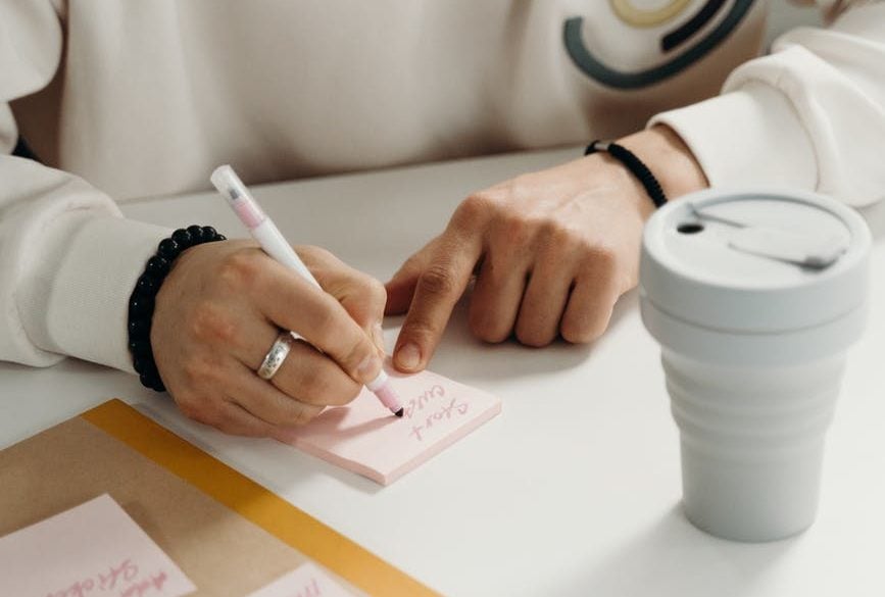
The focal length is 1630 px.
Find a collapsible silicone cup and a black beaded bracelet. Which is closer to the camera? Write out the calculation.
Collapsible silicone cup: pixel (753, 346), depth ≈ 60.2 cm
Black beaded bracelet: pixel (149, 296), depth ≈ 81.0 cm
Depths: 60.2 < 81.0
Closer to the camera: collapsible silicone cup
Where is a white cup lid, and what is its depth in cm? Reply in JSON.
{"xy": [754, 260], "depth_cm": 61.1}
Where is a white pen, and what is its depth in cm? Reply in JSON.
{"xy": [283, 255], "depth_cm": 76.5}
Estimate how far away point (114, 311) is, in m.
0.81
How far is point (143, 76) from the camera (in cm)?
101.6
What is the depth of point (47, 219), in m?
0.86
